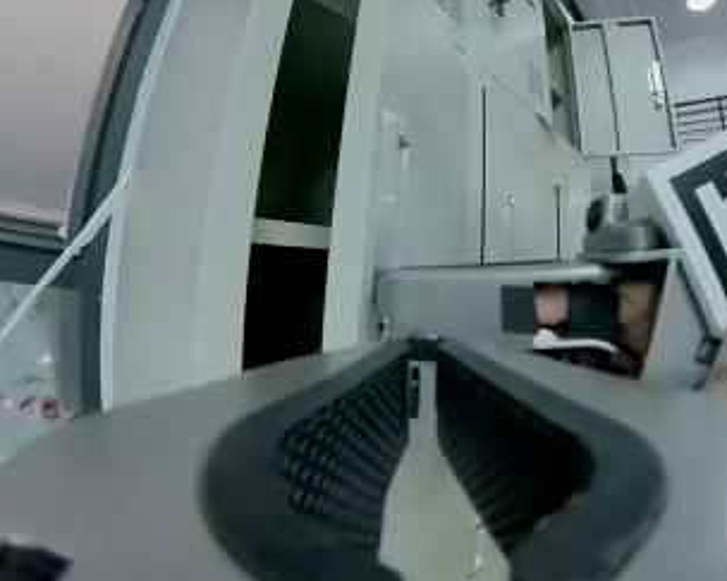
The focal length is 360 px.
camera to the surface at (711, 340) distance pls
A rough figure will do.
97 millimetres
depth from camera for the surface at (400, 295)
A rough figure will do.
170 millimetres
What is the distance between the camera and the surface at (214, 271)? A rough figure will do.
216 millimetres
